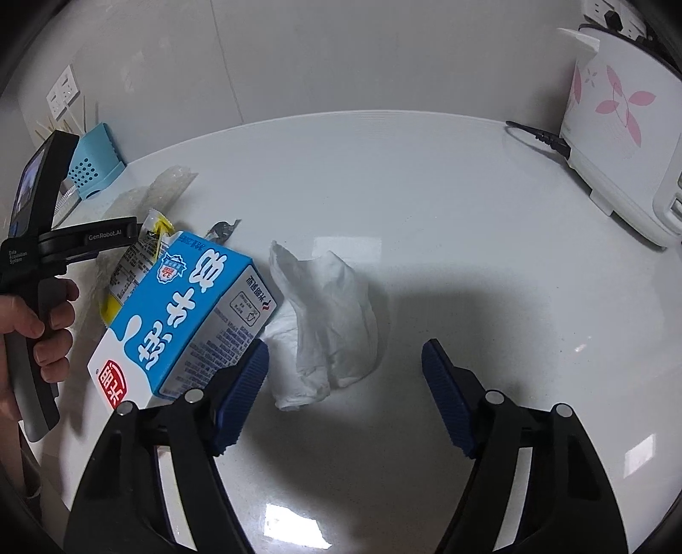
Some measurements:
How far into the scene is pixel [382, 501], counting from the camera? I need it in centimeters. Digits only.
8.3
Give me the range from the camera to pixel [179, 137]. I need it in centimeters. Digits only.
35.0
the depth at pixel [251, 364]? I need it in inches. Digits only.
3.7
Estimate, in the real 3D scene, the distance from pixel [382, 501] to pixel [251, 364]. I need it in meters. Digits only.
0.084
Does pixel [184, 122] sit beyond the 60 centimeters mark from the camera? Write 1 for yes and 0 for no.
0
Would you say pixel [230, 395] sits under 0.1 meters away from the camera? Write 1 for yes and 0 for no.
1
